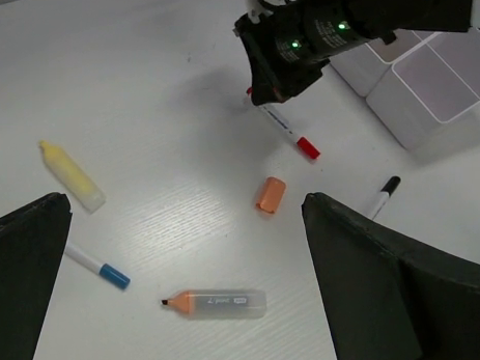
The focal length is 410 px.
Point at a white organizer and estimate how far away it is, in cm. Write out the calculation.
Position in the image: (454, 70)
Endpoints: (418, 46), (464, 113)
Span in pixels = sqrt((464 - 418)^2 + (113 - 46)^2) = 81 px
Actual span: about 9.7 cm
Depth = focal length * actual span / span in pixels = 410 * 9.7 / 81 = 49.1 cm
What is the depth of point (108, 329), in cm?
37.9
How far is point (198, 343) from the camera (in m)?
0.382
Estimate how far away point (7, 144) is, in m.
0.456
